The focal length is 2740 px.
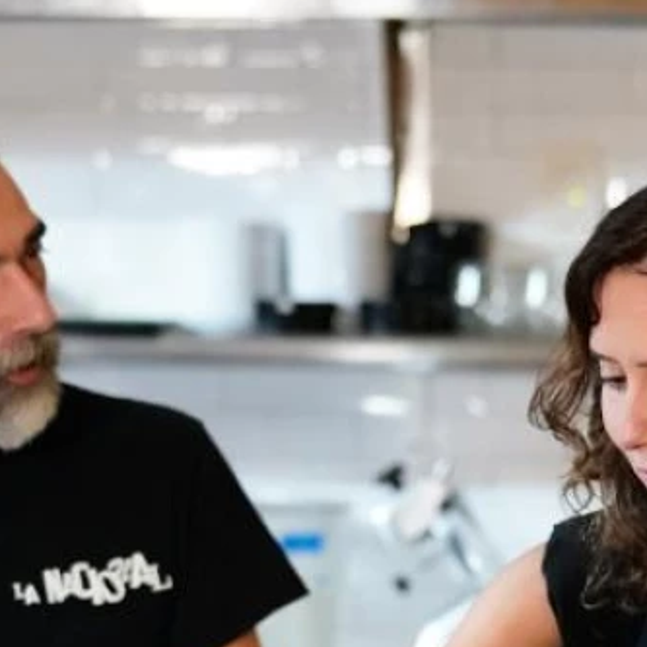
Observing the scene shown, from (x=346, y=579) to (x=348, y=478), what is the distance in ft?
0.54

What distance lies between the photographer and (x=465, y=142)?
14.0ft

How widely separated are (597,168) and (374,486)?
0.60 metres

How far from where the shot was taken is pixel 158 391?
4280mm

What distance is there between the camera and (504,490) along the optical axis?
4272 mm

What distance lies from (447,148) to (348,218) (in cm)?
26

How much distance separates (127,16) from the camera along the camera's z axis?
3.94 meters

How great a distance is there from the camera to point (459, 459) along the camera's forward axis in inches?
169

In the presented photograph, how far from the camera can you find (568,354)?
2.46m

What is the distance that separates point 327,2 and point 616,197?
2.04 feet

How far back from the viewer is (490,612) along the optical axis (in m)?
2.50

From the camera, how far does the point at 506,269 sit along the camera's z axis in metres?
4.06

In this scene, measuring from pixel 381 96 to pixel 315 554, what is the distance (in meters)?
0.76

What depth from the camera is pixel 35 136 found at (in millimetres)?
4297

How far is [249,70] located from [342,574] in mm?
804

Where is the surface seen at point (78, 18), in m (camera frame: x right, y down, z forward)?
(-0.36, -0.45, 4.06)

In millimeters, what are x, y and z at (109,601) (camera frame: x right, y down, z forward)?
(-208, 271, 2660)

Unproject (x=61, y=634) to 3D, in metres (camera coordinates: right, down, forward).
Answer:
(-0.25, 0.30, 2.65)
